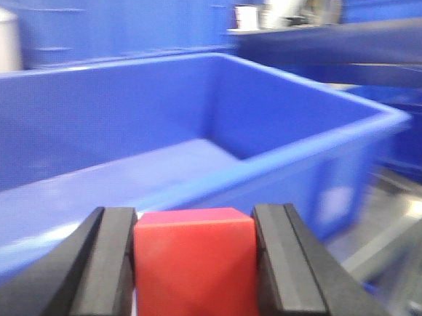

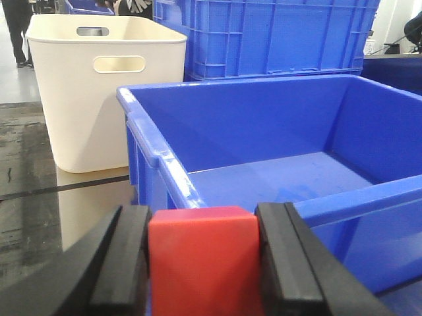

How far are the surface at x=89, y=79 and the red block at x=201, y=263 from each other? about 457 mm
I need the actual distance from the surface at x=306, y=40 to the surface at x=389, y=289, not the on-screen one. about 467 mm
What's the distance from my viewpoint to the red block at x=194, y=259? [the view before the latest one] about 98 mm
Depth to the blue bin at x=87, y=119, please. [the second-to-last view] about 543 mm
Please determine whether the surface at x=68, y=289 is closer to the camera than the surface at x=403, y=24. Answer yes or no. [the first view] yes
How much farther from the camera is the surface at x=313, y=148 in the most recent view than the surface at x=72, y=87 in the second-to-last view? 181 mm
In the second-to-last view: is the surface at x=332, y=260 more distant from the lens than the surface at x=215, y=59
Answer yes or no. no
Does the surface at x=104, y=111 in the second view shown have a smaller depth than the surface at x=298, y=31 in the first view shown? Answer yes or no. yes
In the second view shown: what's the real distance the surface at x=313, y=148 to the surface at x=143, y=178 about 405 mm
